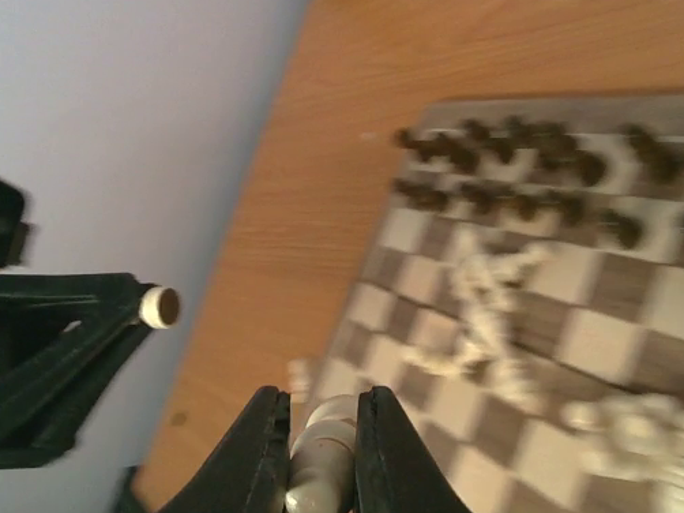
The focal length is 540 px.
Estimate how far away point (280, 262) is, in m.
0.541
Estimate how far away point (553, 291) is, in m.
0.273
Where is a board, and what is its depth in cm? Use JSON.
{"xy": [651, 318], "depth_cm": 23.2}
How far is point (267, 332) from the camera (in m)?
0.511
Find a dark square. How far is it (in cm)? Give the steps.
Location: (624, 281)
Endpoints: (613, 315), (631, 258)
Size in the image = sqrt((631 - 613)^2 + (315 - 258)^2) = 60 px
True size: about 2.8 cm
Depth = focal length * true size / size in the image = 540 * 2.8 / 60 = 25.2 cm
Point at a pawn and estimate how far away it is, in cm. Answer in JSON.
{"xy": [617, 224], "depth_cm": 23.7}
